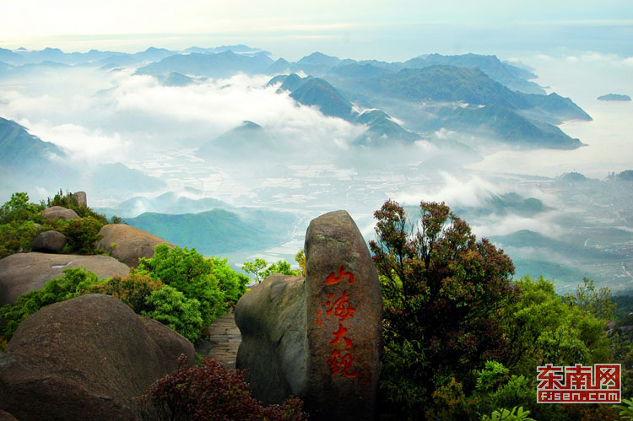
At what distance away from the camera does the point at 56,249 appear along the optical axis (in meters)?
18.2

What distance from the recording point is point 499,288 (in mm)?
8911

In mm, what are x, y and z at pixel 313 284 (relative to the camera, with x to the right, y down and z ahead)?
(-53, 1354, 8464)

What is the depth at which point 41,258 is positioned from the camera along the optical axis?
52.9 feet

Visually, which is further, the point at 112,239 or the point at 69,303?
the point at 112,239

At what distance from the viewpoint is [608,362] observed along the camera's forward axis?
10167mm

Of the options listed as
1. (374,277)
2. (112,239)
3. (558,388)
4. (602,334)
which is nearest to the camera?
(558,388)

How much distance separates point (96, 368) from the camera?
7.67 metres

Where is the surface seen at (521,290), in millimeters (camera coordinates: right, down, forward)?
(4008, 1575, 9113)

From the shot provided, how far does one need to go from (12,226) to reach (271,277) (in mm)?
18119

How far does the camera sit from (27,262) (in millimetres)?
15820

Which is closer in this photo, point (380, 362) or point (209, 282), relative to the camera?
point (380, 362)

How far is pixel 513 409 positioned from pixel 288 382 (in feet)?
14.0

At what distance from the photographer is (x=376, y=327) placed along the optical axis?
849 centimetres

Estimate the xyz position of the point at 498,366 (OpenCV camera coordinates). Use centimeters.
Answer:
(316, 272, 809)

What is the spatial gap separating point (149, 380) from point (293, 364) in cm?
273

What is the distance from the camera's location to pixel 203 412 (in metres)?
6.02

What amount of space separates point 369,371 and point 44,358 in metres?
5.34

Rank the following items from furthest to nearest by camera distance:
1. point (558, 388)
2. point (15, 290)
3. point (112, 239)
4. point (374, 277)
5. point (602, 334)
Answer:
point (112, 239) > point (15, 290) > point (602, 334) > point (374, 277) > point (558, 388)

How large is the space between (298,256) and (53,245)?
9.80 meters

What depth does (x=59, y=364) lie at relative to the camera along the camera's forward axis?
727cm

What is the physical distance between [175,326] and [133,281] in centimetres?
170

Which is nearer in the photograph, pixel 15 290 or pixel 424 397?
pixel 424 397
